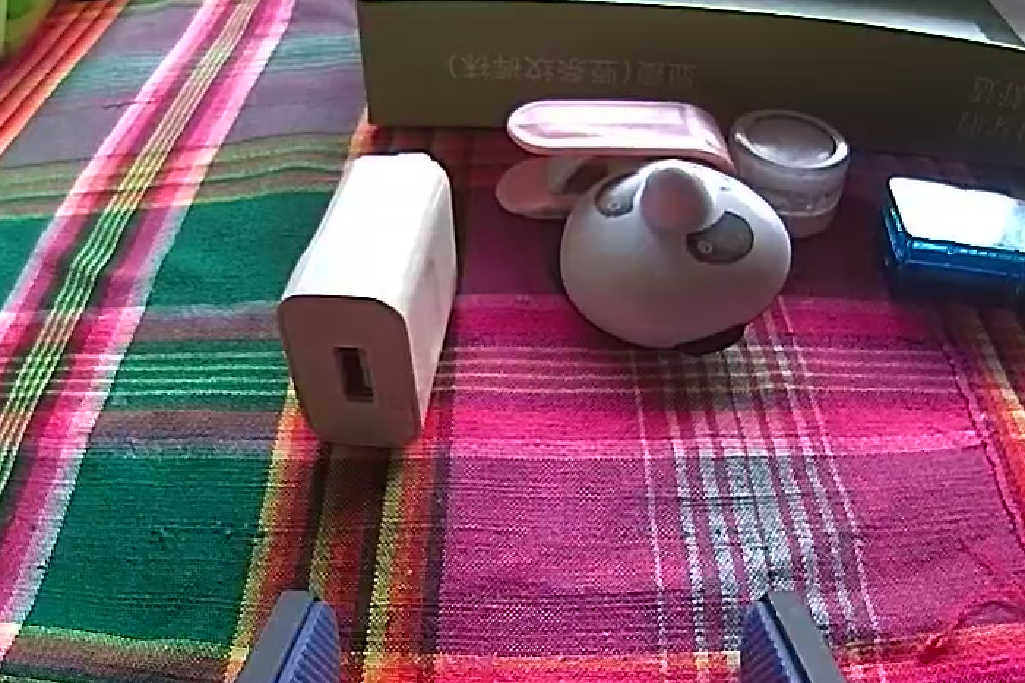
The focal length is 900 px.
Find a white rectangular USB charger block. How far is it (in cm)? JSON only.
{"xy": [364, 309], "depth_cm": 13.0}
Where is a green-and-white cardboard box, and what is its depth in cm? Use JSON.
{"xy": [901, 46], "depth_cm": 19.3}
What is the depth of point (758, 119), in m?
0.193
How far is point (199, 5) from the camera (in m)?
0.294
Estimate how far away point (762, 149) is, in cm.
18.5
